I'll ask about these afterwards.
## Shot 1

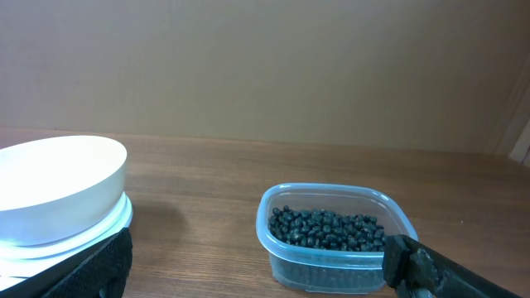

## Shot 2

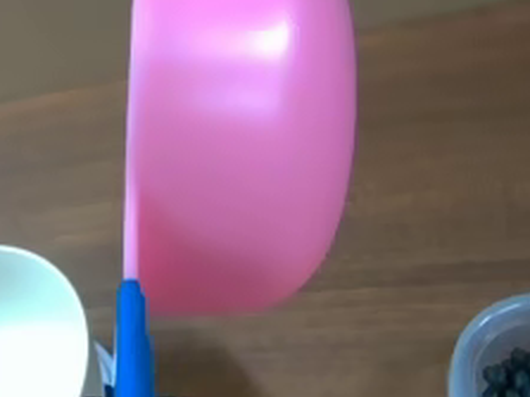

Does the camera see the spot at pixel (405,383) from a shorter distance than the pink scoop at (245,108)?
no

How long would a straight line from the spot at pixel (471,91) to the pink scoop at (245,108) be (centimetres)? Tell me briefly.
47.5 cm or so.

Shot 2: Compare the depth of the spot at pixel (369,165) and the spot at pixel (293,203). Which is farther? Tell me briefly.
The spot at pixel (369,165) is the more distant one.

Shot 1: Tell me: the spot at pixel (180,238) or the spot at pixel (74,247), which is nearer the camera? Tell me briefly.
The spot at pixel (74,247) is the nearer one.

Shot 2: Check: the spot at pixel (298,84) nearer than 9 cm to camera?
no

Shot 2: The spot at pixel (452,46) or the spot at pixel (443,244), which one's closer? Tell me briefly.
That would be the spot at pixel (443,244).

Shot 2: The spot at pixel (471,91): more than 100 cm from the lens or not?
no

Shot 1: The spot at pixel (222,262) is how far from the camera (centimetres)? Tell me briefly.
The camera is 31.7 cm from the spot at pixel (222,262).

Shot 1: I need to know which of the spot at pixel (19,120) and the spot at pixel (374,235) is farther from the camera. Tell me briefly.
The spot at pixel (19,120) is farther.

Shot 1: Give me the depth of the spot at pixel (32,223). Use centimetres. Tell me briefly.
Roughly 24.7 cm.

